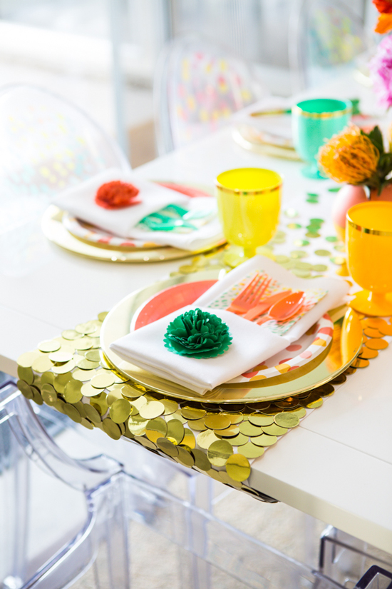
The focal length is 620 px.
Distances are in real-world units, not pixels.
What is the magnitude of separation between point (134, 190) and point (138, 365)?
476mm

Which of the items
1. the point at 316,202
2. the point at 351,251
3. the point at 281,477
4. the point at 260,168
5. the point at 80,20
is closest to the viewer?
the point at 281,477

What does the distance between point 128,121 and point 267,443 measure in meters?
3.15

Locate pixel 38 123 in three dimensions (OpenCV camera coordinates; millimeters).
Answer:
(-371, -401, 1450)

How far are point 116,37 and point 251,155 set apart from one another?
1.96m

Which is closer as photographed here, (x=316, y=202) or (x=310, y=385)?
(x=310, y=385)

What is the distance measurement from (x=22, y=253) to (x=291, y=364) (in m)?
0.54

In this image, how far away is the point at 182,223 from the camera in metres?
1.08

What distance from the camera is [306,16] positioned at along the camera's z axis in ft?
7.70

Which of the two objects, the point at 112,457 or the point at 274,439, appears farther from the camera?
the point at 112,457

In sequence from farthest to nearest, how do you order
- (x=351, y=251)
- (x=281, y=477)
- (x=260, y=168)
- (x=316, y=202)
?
(x=316, y=202), (x=260, y=168), (x=351, y=251), (x=281, y=477)

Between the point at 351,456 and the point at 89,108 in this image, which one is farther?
the point at 89,108

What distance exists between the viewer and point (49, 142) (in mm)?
1459

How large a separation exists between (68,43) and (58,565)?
2489mm

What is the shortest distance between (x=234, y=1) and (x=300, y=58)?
1.26 m

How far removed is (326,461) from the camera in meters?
0.61

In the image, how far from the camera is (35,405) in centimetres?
118

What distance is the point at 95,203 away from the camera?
1.11 meters

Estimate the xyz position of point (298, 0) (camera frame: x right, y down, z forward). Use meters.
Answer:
(0.55, -1.58, 3.31)

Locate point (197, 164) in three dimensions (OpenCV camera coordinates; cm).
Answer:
(0, -29, 138)

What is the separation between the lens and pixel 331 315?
2.68ft

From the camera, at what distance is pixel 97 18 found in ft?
9.75

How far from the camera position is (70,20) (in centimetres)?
282
